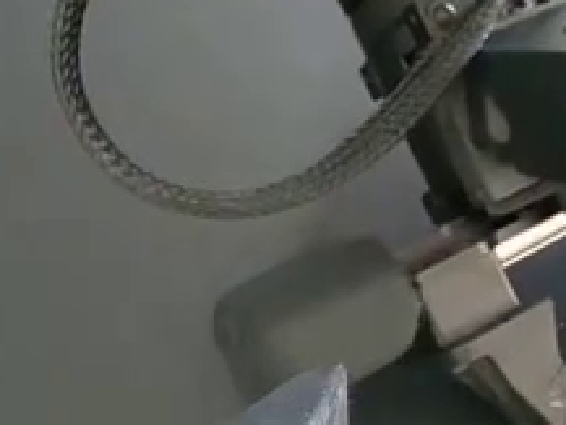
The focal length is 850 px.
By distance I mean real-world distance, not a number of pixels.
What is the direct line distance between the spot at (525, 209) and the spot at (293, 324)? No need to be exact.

A string stretched from the spot at (525, 209) to the spot at (293, 324) would measure 68mm.

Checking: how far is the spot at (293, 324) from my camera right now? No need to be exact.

From the viewpoint of this photo, the spot at (293, 324) is 196mm away.

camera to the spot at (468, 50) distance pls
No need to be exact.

The camera is separated from the spot at (468, 50) by 188mm.

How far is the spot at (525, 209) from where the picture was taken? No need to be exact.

The camera sees the spot at (525, 209) at a depth of 215mm.

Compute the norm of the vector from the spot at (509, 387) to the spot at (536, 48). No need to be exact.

From the spot at (509, 387) to the spot at (536, 48) it is 86mm.

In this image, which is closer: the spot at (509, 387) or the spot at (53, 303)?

In this photo, of the spot at (509, 387) and the spot at (53, 303), the one closer to the camera is the spot at (509, 387).

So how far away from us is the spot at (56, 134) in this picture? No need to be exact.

Looking through the camera, the spot at (56, 134) is about 318mm away.

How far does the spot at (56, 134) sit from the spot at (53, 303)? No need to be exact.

Measured point to point, the spot at (53, 303) and the spot at (56, 134) are 68mm apart.

